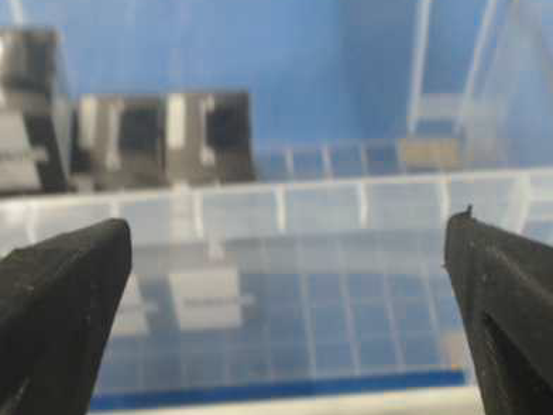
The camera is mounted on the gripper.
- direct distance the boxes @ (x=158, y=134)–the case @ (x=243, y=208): 176 mm
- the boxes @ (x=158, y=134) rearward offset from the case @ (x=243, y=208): 164 mm
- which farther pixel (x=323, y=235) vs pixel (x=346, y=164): pixel (x=346, y=164)
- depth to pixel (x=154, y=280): 380 mm
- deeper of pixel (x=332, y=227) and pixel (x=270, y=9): pixel (x=270, y=9)
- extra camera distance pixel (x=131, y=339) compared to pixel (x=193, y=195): 94 mm
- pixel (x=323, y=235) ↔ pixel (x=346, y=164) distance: 190 mm
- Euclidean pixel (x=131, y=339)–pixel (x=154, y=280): 54 mm
